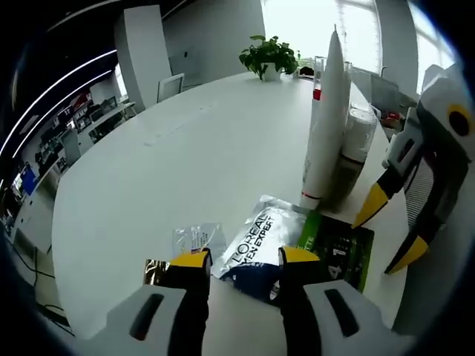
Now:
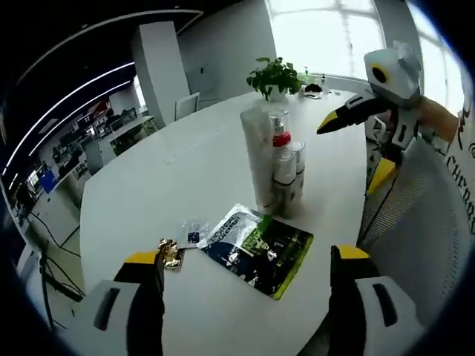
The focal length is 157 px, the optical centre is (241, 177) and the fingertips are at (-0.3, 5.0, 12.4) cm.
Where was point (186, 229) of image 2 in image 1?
[187, 244]
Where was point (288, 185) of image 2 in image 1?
[361, 164]
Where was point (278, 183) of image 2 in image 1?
[349, 160]
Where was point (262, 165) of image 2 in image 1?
[333, 133]
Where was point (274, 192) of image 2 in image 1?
[336, 174]
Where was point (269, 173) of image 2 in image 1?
[338, 145]
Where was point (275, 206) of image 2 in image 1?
[326, 196]
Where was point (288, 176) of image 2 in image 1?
[362, 151]
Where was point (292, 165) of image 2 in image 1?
[367, 135]
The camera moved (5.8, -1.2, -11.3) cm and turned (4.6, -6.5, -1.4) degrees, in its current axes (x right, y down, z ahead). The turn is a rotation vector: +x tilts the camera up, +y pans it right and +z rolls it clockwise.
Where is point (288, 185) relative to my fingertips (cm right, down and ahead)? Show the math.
Match in image 1: (361, 164)
Lens distortion: too large to triangulate
Depth by eye ≈ 21.3 cm
Right of the camera ≈ 6.6 cm
Down from the camera ≈ 1.2 cm
Offset = (right, down, depth) - fingertips = (6.6, 1.2, 21.3) - (-0.3, 5.0, 12.4) = (6.9, -3.8, 8.9) cm
Between the fingers? no
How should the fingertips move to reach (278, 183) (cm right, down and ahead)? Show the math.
Match in image 1: (349, 160)
Lens distortion: too large to triangulate
Depth by eye ≈ 22.0 cm
Right of the camera ≈ 5.4 cm
Down from the camera ≈ 0.9 cm
Offset = (right, down, depth) - fingertips = (5.4, 0.9, 22.0) - (-0.3, 5.0, 12.4) = (5.7, -4.1, 9.6) cm
Between the fingers? no
